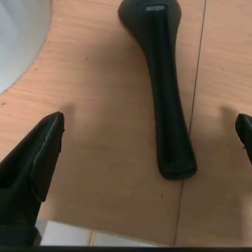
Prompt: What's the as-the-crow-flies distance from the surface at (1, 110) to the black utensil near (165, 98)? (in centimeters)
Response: 12.3 centimeters

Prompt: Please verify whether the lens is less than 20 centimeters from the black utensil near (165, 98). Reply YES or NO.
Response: YES

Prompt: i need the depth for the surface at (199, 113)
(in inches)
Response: 6.9 inches

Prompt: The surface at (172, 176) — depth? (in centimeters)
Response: 15.0 centimeters

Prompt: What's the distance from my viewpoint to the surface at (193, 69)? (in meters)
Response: 0.194 meters

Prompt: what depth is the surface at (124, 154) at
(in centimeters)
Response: 16.2 centimeters

